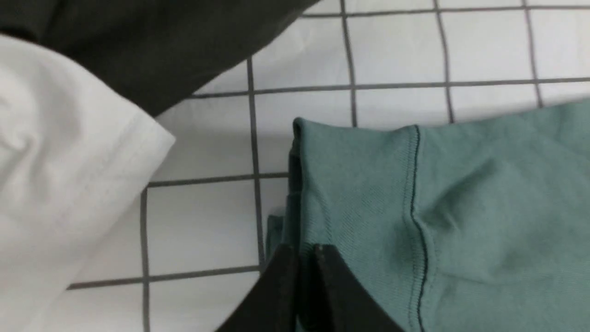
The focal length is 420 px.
What's the depth of the white garment in this frame?
=> 14.5 cm
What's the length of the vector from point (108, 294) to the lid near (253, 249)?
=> I can't spot any lid.
